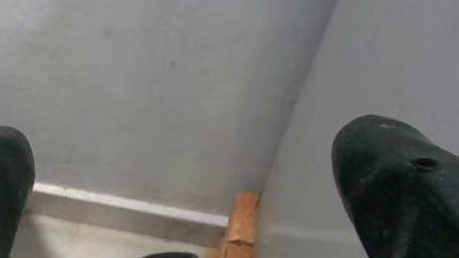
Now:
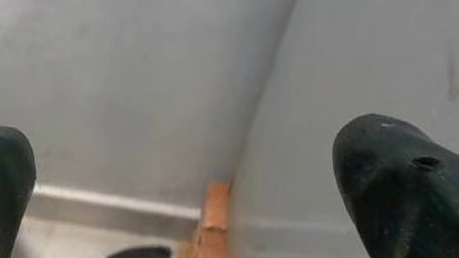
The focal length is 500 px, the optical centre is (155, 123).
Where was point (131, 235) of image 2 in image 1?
[157, 241]
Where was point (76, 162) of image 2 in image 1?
[101, 166]
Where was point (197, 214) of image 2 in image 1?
[225, 222]
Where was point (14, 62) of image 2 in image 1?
[37, 67]
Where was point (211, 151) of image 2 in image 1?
[240, 160]
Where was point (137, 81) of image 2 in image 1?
[163, 88]
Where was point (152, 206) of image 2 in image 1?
[179, 212]
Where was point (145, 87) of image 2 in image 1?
[171, 94]
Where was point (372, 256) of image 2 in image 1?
on the gripper
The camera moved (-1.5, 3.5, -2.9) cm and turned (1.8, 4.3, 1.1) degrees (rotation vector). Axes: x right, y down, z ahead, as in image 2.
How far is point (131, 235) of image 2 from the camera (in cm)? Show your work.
Match in image 1: (157, 241)
Lens distortion: small
Corrected for the turn = (157, 241) rotated by (-1.8, -4.3, -1.1) degrees = (122, 258)
Shift in y = 258 - 235 = 23 px
Pixels from centre = 258 - 123 = 135 px
Depth = (focal length * move down - pixels from centre * move ahead) / shift = (500 * 3.5 - 135 * (-2.9)) / 23 = (1750 - (-391.5)) / 23 = 2141.5 / 23 = 93.1 cm
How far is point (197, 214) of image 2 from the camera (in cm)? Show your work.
Match in image 1: (225, 222)
Lens distortion: small
Corrected for the turn = (225, 222) rotated by (-1.8, -4.3, -1.1) degrees = (189, 237)
Shift in y = 237 - 214 = 23 px
Pixels from centre = 237 - 123 = 114 px
Depth = (focal length * move down - pixels from centre * move ahead) / shift = (500 * 3.5 - 114 * (-2.9)) / 23 = (1750 - (-330.6)) / 23 = 2080.6 / 23 = 90.5 cm
